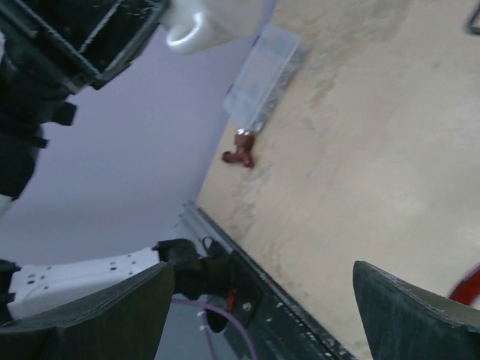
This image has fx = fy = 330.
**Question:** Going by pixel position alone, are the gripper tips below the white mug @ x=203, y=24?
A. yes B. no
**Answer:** A. yes

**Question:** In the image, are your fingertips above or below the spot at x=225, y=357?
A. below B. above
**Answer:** B. above

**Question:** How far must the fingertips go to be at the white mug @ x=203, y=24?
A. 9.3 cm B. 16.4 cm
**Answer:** B. 16.4 cm

